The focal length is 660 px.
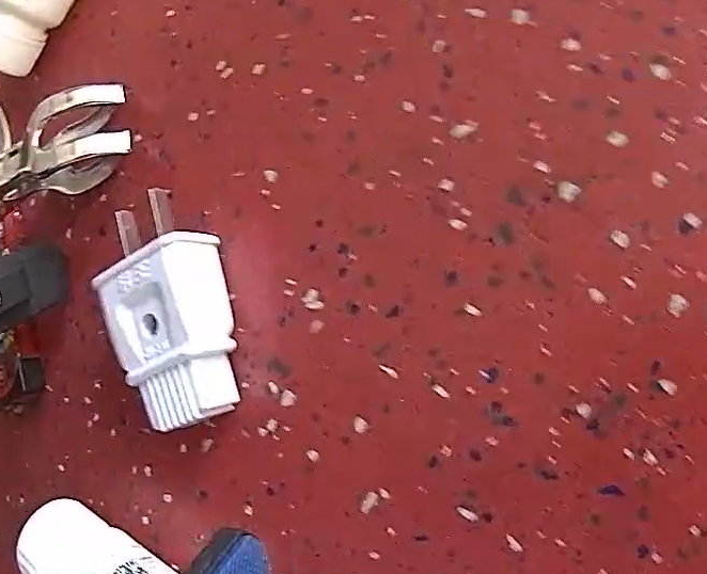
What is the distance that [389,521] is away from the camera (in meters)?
0.14

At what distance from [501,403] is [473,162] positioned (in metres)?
0.05

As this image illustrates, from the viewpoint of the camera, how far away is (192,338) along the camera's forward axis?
0.14 metres

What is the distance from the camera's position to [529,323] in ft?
0.41

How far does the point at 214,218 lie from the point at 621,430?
0.355ft

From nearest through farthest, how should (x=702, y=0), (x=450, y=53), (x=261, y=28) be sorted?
(x=702, y=0) < (x=450, y=53) < (x=261, y=28)

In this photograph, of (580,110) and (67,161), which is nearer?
(580,110)

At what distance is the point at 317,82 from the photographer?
6.02 inches

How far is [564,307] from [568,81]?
4.7 centimetres

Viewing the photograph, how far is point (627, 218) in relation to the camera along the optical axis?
0.389 ft

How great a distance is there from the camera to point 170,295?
145 millimetres

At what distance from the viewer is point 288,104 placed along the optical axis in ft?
0.51

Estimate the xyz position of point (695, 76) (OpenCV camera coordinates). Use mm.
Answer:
(65, -44, 114)

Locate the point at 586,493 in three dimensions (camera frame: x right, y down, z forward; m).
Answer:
(0.045, 0.041, 0.119)

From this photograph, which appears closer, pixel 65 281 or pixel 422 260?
pixel 422 260

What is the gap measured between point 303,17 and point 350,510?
11.8 centimetres

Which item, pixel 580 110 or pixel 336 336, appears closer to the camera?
pixel 580 110

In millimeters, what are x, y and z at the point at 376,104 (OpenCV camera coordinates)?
(4, -41, 145)

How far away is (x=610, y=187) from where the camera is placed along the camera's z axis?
12.1 centimetres

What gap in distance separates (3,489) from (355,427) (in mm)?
150

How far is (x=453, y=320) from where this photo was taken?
0.13 m

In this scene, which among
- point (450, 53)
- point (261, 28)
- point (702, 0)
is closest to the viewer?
point (702, 0)

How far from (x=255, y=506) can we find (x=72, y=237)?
0.10 m
